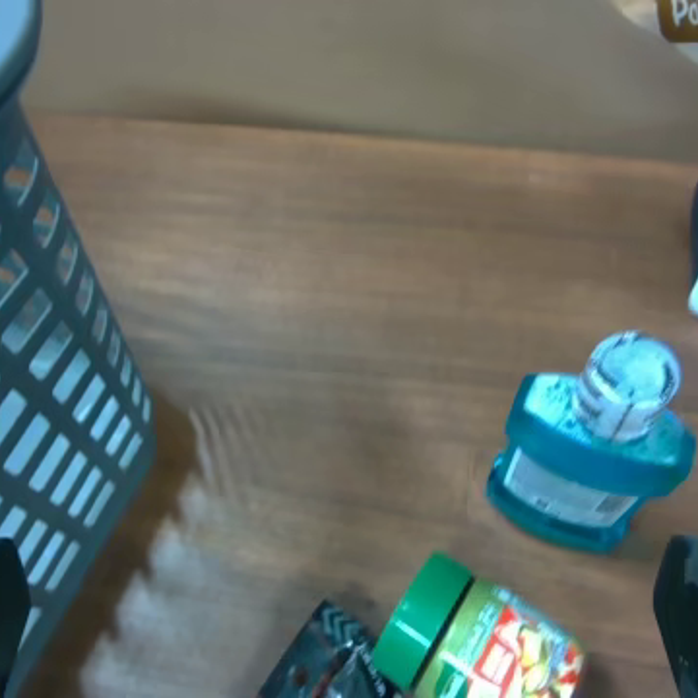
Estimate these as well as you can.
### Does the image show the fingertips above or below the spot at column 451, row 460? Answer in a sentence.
In the image, the fingertips are below the spot at column 451, row 460.

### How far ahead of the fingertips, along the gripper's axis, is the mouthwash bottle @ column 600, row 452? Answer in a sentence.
The forward distance from the fingertips along the tool axis to the mouthwash bottle @ column 600, row 452 is 14.1 centimetres.

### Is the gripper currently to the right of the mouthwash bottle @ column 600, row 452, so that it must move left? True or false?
False

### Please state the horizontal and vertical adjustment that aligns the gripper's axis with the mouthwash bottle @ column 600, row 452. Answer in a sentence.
The gripper should go 10.5 centimetres to the right and 7.8 centimetres down.

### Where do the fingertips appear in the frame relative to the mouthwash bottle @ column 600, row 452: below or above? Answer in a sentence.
In the frame, the fingertips are below the mouthwash bottle @ column 600, row 452.

